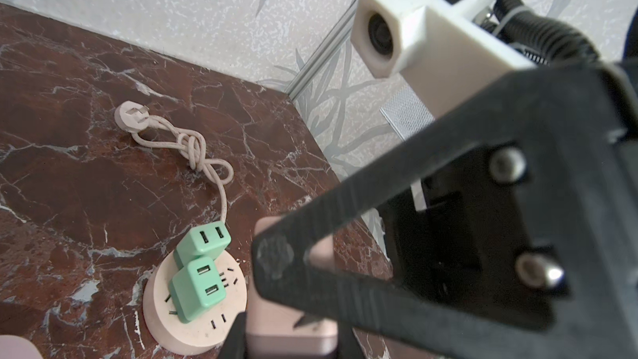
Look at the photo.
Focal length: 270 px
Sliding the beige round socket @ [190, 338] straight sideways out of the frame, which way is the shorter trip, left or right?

Left.

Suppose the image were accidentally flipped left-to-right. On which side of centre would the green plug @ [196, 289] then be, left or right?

Right.

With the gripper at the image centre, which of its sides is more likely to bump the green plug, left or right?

Left.

